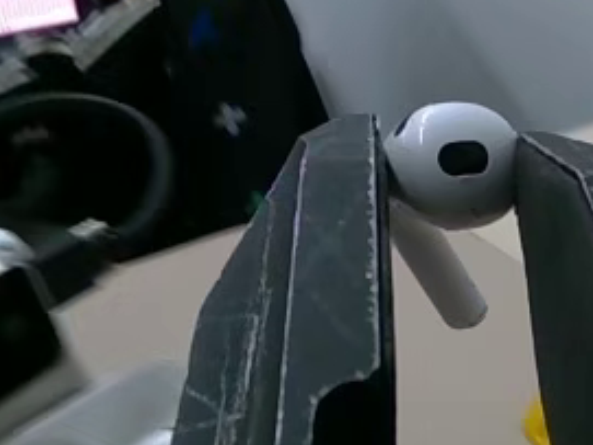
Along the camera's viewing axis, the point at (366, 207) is 7.5 cm out.
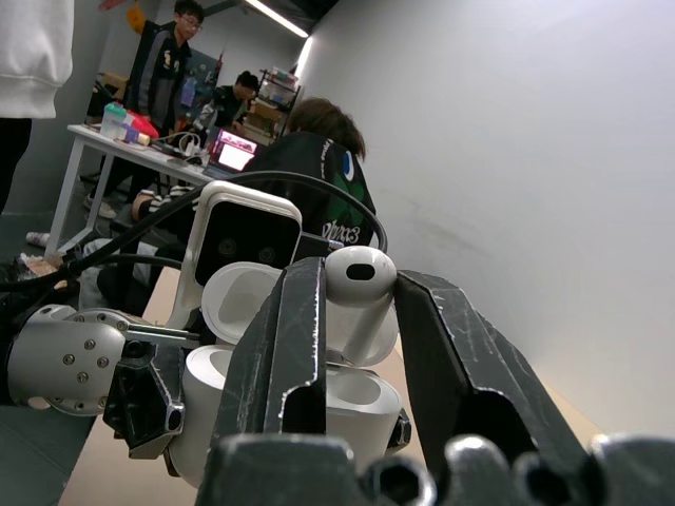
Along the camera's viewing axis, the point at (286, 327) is 6.7 cm out.
